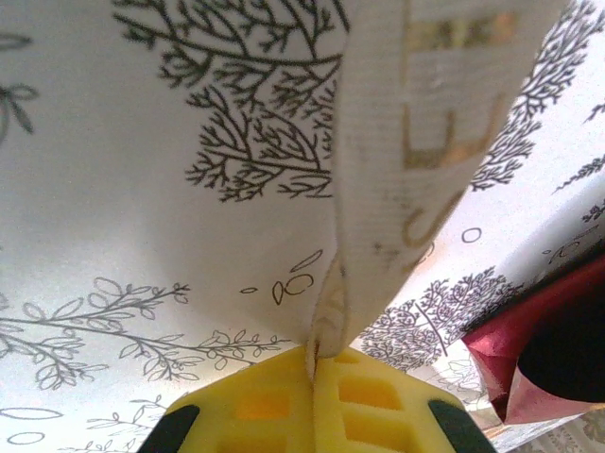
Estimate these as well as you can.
Please report the distance between the lens and the surface at column 509, row 260.
~95mm
Depth reading at the surface at column 474, row 438?
~54mm
Along the viewing direction, how far away is the surface at column 331, row 354?
~81mm
Does the surface at column 559, row 174 appear deeper in the image than the surface at column 298, row 66? Return a boolean.
True
Work out how far the surface at column 198, row 277 is from the camera's viewpoint.
~61mm
